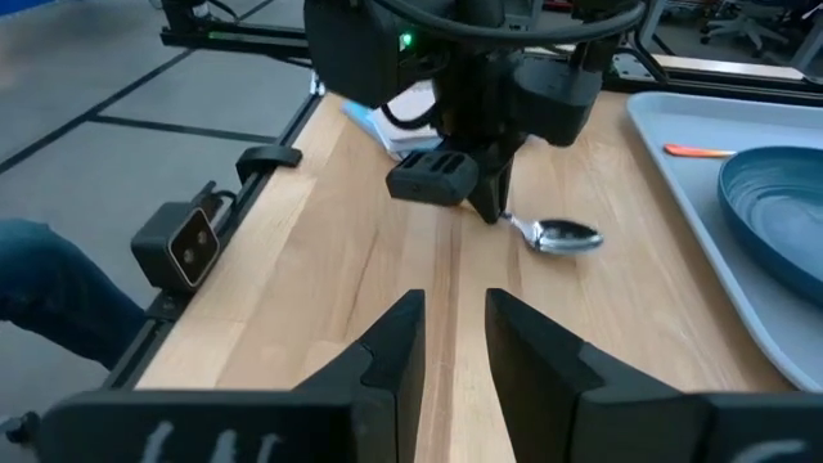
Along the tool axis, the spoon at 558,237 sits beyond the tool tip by 0.208 m.
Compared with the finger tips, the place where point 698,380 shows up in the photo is lower.
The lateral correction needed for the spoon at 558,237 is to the right.
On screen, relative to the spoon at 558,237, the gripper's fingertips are lower.
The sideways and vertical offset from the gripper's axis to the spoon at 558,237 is 0.103 m right and 0.060 m down.
